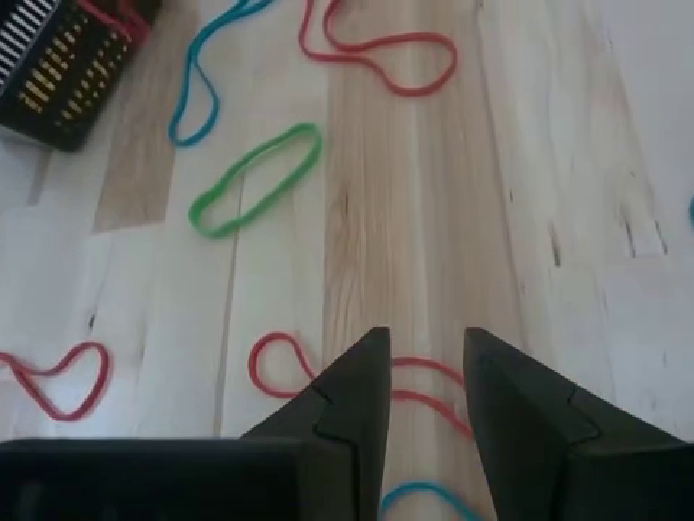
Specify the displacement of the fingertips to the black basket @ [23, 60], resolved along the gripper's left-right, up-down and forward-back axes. left by 186 millimetres, up by 69 millimetres, forward by 149 millimetres
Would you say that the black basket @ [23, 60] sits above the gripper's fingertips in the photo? yes
